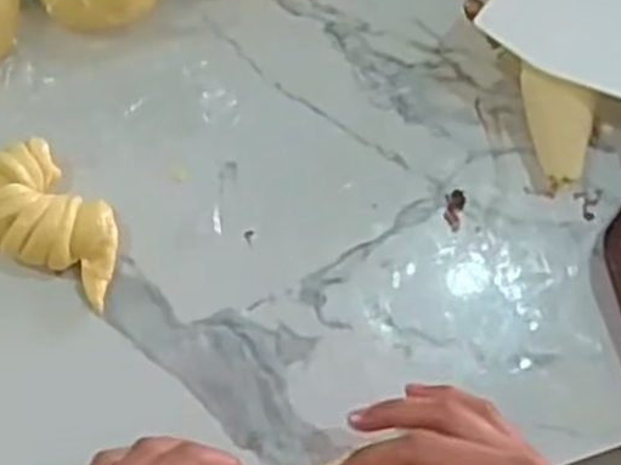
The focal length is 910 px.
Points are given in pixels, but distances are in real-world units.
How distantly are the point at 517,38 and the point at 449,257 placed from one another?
120 millimetres

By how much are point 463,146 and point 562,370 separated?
12.2 cm

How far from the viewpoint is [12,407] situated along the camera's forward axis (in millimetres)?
424

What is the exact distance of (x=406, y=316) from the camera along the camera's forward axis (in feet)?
1.565

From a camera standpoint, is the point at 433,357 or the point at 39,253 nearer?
the point at 39,253

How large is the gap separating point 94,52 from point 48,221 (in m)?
0.104

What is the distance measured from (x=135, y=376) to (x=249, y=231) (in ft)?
0.308

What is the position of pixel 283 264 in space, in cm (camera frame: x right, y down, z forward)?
(-1.5, 1.6, 47.2)

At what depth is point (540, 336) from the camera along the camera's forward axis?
0.487m

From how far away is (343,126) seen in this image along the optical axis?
0.499m

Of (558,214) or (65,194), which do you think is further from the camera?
(558,214)

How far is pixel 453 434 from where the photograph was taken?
0.403 meters

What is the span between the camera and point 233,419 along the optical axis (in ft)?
1.462

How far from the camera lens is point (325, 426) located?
1.487 ft

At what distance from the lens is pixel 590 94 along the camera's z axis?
19.97 inches

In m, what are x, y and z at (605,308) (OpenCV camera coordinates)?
(0.142, 0.036, 0.498)

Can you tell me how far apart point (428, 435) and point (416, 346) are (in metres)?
0.075

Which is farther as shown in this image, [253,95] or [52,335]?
[253,95]

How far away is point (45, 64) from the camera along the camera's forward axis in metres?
0.462

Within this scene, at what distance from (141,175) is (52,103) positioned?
6.0 centimetres

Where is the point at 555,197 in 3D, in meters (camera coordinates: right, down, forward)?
(0.124, -0.020, 0.511)
